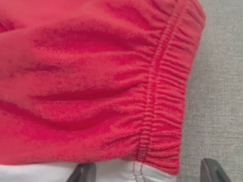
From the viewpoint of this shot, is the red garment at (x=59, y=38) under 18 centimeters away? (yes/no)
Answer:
Yes
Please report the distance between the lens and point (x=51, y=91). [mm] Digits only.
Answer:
97
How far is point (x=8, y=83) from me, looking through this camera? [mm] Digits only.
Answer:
108
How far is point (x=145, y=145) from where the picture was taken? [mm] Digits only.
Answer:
89
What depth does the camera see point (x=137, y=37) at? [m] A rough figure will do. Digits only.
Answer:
0.10
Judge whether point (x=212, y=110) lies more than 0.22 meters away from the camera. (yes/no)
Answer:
No
